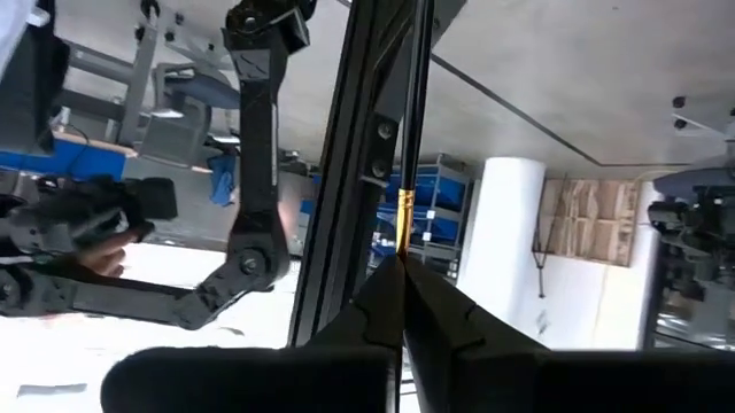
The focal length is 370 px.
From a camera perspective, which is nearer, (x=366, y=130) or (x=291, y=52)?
(x=366, y=130)

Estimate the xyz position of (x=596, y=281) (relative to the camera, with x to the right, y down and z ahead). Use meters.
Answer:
(2.244, 0.711, 3.655)

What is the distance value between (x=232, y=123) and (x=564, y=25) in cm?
267.9

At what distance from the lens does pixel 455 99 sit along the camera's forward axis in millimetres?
2799

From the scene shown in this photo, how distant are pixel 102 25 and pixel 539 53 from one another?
2878 mm

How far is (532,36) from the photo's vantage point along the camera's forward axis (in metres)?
1.91

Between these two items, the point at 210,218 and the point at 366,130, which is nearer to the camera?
the point at 366,130

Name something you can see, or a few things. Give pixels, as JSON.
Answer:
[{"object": "gold band", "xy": [403, 243]}]

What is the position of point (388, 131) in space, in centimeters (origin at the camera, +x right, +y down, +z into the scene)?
(1.1, -4.0, 19.4)

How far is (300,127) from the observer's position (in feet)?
14.32

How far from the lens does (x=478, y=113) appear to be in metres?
2.96

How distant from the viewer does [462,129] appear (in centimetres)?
337.6

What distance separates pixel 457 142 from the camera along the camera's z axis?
3806mm

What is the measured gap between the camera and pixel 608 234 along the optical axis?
12.489 ft

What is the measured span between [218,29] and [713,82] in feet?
9.34

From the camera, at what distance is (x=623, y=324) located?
3.39m

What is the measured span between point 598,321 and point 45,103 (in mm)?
4211
